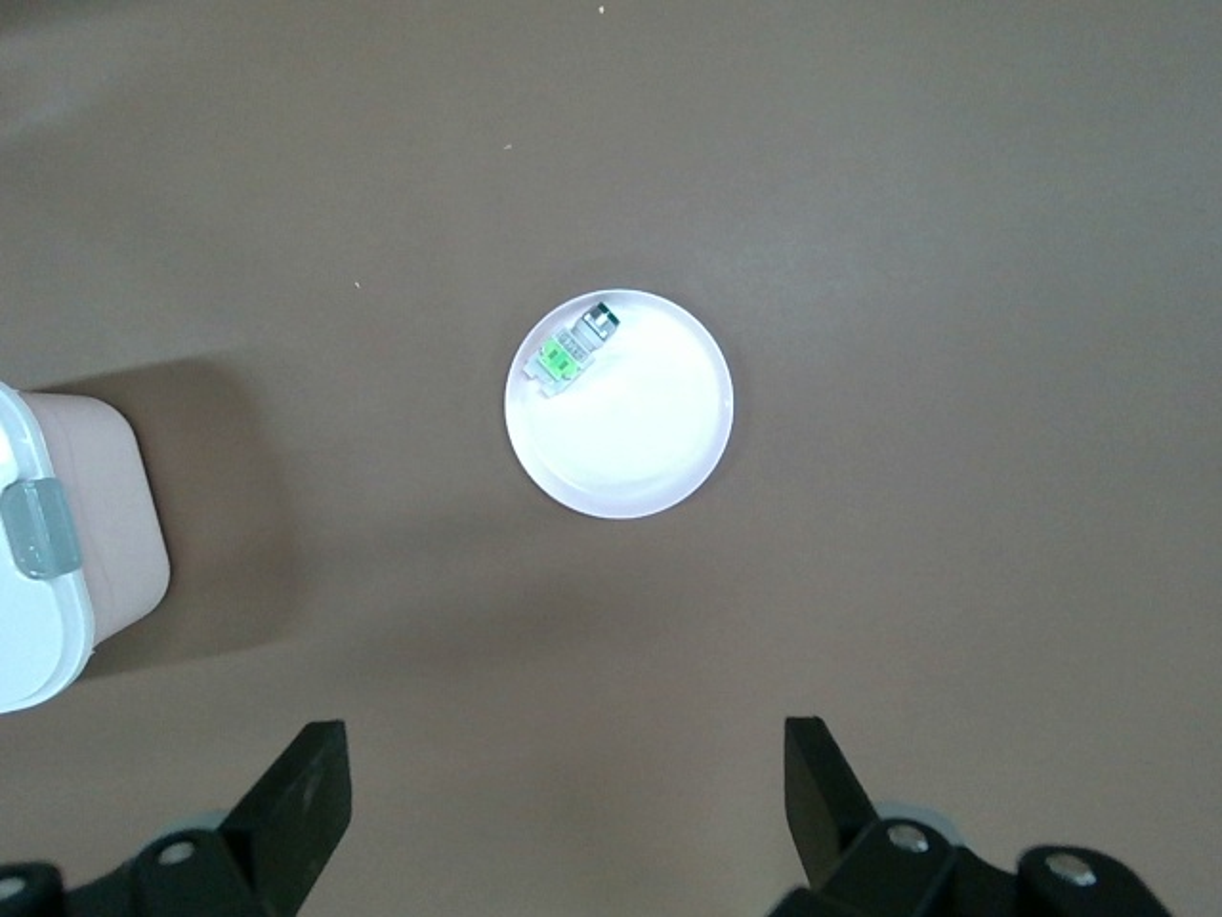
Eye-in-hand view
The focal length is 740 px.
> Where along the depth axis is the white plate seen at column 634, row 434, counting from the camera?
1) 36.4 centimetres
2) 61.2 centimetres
2
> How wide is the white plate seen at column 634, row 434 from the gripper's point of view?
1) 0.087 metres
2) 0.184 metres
2
